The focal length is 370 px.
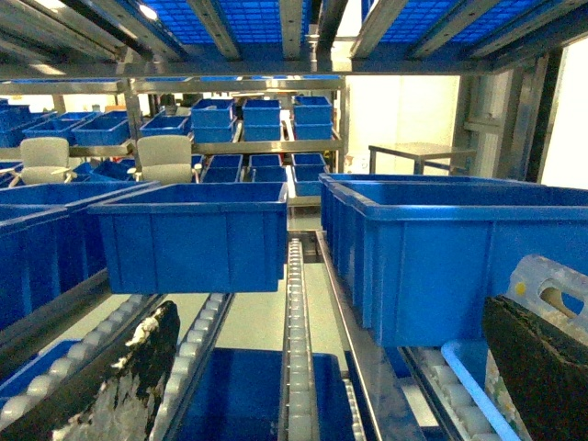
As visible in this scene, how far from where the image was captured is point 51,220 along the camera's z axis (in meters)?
0.59

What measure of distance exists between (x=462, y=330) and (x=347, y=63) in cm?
72.7

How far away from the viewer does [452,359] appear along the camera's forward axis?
15.52 inches

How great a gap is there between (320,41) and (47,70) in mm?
689

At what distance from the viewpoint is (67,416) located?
0.06 metres

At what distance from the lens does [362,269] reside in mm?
468

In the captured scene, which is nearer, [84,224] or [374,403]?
[374,403]

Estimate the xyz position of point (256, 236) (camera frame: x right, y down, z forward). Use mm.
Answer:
(-84, 18, 663)

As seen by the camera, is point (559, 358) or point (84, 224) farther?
point (84, 224)

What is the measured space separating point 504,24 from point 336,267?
62.4 cm

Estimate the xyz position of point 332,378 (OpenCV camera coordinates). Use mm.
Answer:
(61, 327, 791)

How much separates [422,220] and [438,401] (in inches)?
7.76

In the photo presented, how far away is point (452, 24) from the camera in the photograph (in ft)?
2.35

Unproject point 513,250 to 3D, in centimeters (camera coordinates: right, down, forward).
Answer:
(23.8, 2.7, 41.8)

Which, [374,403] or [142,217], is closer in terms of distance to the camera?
[374,403]

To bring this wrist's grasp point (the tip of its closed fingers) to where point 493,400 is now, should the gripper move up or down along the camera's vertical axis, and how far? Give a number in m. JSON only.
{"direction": "down", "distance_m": 0.140}

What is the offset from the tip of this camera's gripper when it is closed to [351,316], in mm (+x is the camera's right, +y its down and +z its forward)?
(59, 106, 425)

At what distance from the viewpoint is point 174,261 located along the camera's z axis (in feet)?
2.19

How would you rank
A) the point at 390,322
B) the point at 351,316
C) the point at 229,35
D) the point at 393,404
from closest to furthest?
the point at 393,404, the point at 390,322, the point at 351,316, the point at 229,35

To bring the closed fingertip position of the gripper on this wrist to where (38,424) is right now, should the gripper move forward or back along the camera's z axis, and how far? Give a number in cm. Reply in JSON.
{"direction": "back", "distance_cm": 4.0}

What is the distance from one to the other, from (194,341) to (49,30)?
2.196 feet

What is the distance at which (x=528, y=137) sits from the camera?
0.87 meters

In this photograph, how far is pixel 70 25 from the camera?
73.8 centimetres

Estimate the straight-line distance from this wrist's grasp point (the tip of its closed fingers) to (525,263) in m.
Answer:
0.31

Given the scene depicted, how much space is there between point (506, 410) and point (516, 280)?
0.377ft

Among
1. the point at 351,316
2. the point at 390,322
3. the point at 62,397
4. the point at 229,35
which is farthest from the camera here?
the point at 229,35

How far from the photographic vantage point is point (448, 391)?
39.2 centimetres
